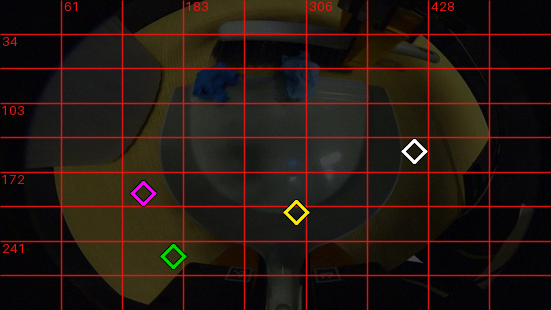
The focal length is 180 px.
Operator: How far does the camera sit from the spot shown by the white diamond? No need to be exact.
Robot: About 6 inches
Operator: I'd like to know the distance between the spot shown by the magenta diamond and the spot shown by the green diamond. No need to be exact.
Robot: About 4 inches
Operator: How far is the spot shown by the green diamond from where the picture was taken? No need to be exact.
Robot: About 6 inches
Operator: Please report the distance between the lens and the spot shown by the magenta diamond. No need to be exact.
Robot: About 6 inches
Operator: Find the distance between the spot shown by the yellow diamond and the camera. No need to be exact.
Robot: About 5 inches
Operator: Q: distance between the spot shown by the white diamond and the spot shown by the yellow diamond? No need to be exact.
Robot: About 7 inches
